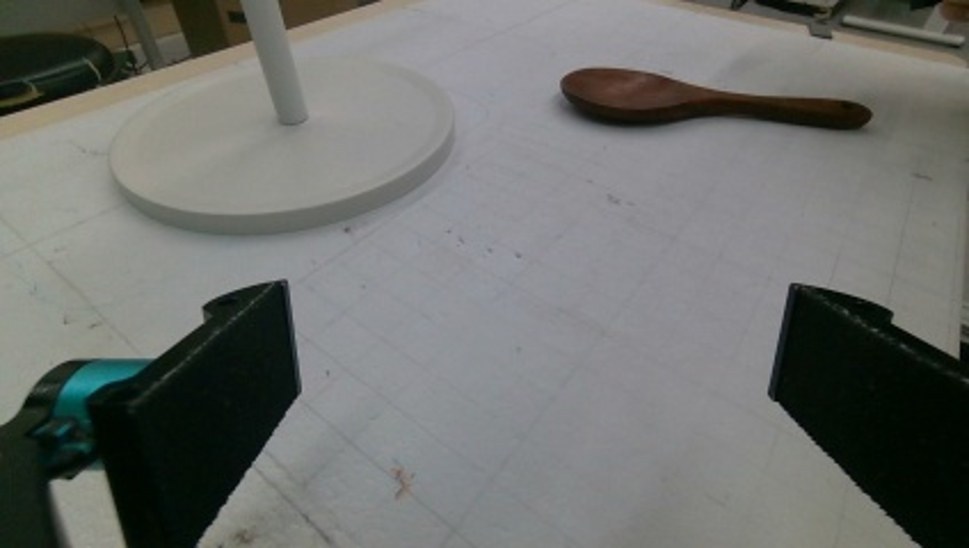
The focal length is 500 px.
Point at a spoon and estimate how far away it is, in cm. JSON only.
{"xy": [618, 94], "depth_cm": 34.8}
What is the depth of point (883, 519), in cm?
15.6
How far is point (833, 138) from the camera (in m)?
0.341
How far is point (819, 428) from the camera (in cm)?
8.5
